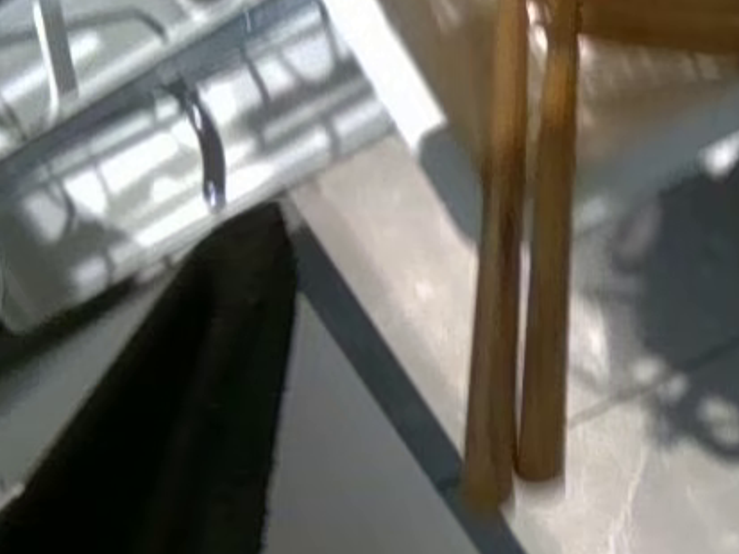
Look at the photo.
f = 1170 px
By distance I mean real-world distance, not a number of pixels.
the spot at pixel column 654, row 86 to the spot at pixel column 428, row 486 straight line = 67.7 centimetres
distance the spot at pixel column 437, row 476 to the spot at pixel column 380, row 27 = 70.3 centimetres
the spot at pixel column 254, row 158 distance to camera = 68.9 centimetres
